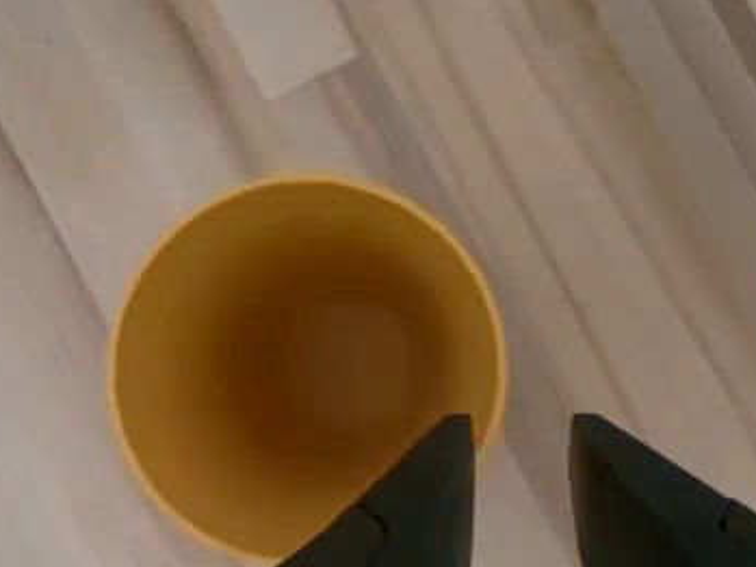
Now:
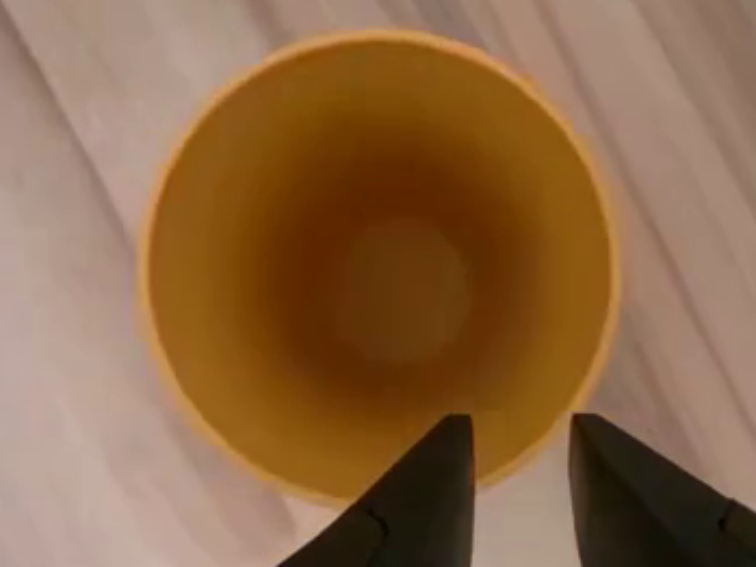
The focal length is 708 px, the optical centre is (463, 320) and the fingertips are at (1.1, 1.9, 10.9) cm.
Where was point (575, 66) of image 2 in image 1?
[503, 162]
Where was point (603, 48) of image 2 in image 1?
[528, 147]
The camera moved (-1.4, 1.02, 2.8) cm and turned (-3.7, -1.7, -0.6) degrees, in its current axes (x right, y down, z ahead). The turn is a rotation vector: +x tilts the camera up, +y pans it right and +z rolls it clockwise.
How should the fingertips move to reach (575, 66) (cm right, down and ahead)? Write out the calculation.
In image 1: (503, 162)
Lens distortion: small
With the camera's turn undone = (503, 162) rotated by (3.7, 1.7, 0.6) degrees = (527, 113)
Shift in x = 527 - 575 = -48 px
Pixels from centre = 527 - 463 = 64 px
Depth = (focal length * move right - pixels from centre * move ahead) / shift = (708 * (-1.4) - 64 * 2.8) / (-48) = (-991.2 - 179.2) / (-48) = -1170.4 / (-48) = 24.4 cm
Right of the camera = (x - centre x) * depth / focal length = (575 - 463) * 24.4 / 708 = 3.9 cm
Down from the camera = (y - centre y) * depth / focal length = (66 - 320) * 24.4 / 708 = -8.8 cm
Offset = (right, down, depth) - fingertips = (3.9, -8.8, 24.4) - (1.1, 1.9, 10.9) = (2.8, -10.7, 13.5) cm
Between the fingers? no
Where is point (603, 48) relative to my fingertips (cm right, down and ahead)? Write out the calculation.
In image 1: (528, 147)
Lens distortion: small
With the camera's turn undone = (528, 147) rotated by (3.7, 1.7, 0.6) degrees = (553, 98)
Shift in x = 553 - 603 = -50 px
Pixels from centre = 553 - 463 = 90 px
Depth = (focal length * move right - pixels from centre * move ahead) / shift = (708 * (-1.4) - 90 * 2.8) / (-50) = (-991.2 - 252) / (-50) = -1243.2 / (-50) = 24.9 cm
Right of the camera = (x - centre x) * depth / focal length = (603 - 463) * 24.9 / 708 = 4.9 cm
Down from the camera = (y - centre y) * depth / focal length = (48 - 320) * 24.9 / 708 = -9.6 cm
Offset = (right, down, depth) - fingertips = (4.9, -9.6, 24.9) - (1.1, 1.9, 10.9) = (3.8, -11.5, 14.0) cm
Between the fingers? no
